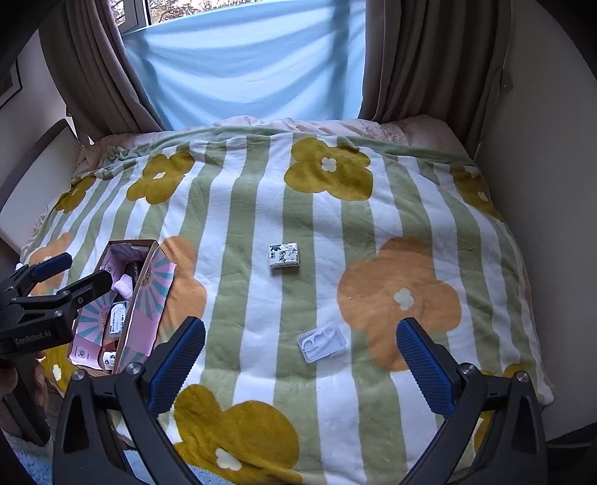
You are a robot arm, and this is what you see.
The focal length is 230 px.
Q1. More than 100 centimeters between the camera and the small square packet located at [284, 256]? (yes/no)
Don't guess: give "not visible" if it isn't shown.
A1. no

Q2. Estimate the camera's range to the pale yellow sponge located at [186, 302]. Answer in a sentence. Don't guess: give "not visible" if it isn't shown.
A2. not visible

